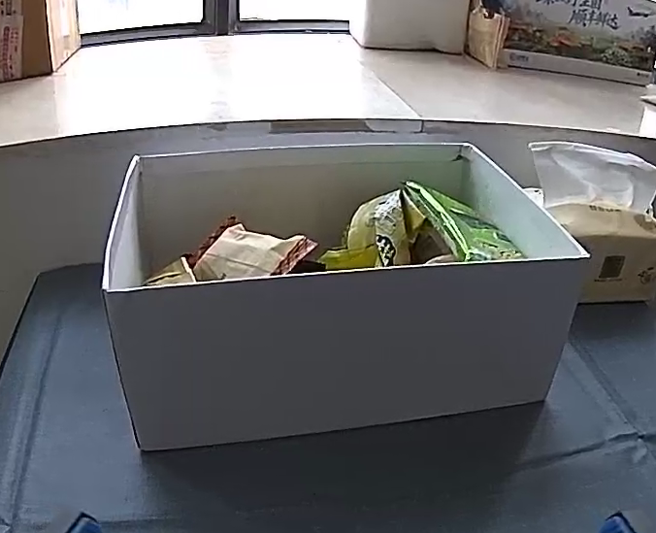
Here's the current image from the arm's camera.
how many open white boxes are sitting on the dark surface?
just one
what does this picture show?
an open white box with some colourful packets inside, sitting on a dark surface near a window.
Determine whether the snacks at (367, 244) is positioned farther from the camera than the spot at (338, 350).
yes
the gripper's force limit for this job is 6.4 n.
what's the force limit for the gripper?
6.4 n
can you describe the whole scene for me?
an open white box holding a few packets in green, yellow and beige with red edges sits on a dark grey surface. a pack of tissues is to the right of it, and behind is a pale, shiny ledge by a window with some cardboard and a printed box on it.
